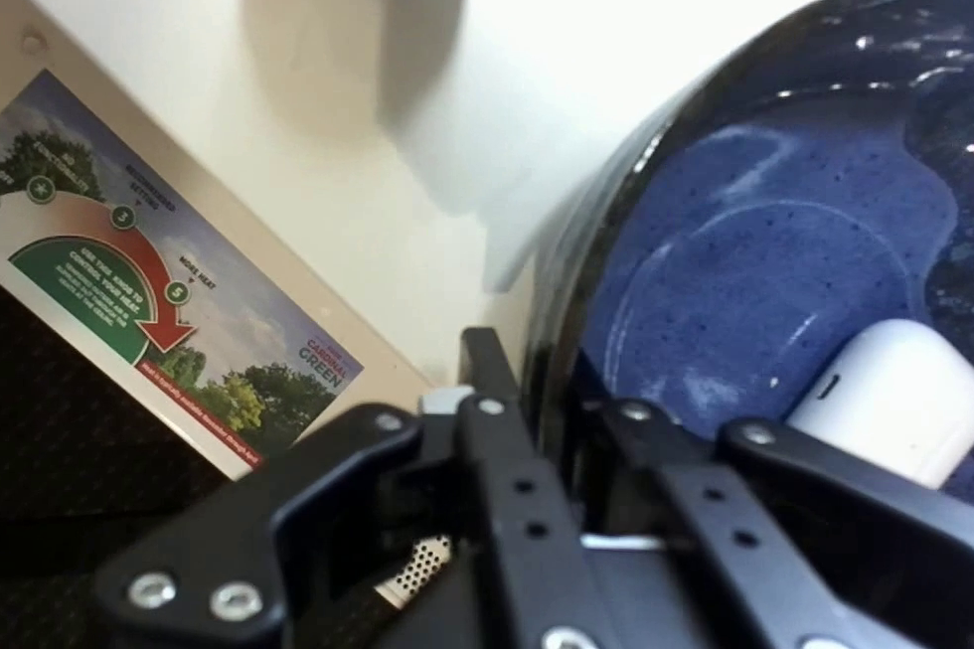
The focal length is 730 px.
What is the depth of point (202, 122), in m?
0.180
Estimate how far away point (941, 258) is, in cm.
18.6
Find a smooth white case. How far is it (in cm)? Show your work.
Pixel: (897, 402)
Edges: (835, 358), (965, 453)
Span in pixels = sqrt((965 - 835)**2 + (453 - 358)**2) = 161 px
Real span ~ 4.0 cm
Depth = focal length * real span / span in pixels = 730 * 4.0 / 161 = 18.1 cm
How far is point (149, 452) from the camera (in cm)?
99.1
